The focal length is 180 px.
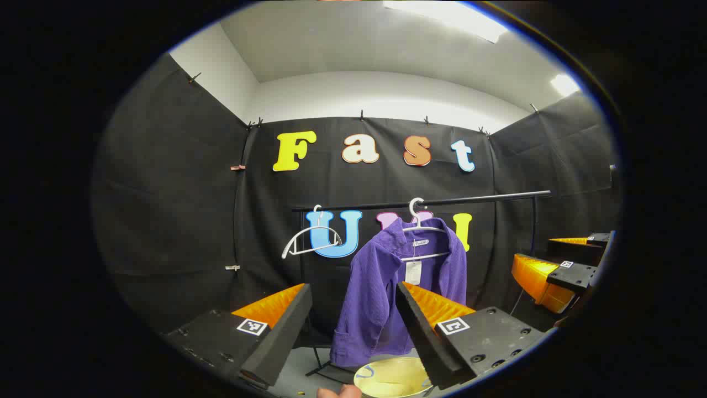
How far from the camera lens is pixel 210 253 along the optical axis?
2.299 feet

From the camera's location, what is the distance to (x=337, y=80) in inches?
57.37

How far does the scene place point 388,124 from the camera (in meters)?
1.109

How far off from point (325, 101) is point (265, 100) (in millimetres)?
679

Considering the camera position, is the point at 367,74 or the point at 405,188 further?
the point at 367,74

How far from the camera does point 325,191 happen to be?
3.388ft

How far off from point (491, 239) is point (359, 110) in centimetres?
150.9

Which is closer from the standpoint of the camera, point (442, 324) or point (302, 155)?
point (442, 324)

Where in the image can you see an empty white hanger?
(310, 240)

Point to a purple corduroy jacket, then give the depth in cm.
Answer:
(386, 287), 44.3 cm

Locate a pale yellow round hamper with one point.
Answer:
(394, 377)

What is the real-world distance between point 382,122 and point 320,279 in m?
1.252

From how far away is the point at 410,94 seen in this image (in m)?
1.445

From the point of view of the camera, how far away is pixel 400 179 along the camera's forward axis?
106.0cm

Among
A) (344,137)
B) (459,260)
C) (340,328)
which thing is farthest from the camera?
(344,137)

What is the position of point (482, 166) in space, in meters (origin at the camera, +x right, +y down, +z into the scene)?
(0.995, -0.313, 1.075)

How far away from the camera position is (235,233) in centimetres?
92.5

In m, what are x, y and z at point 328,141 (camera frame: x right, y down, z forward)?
(-0.160, -0.448, 1.071)

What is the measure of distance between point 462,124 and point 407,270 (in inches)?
58.37

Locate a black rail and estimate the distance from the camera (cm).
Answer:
(431,203), 48.2 cm

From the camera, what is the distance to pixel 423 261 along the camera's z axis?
1.636ft
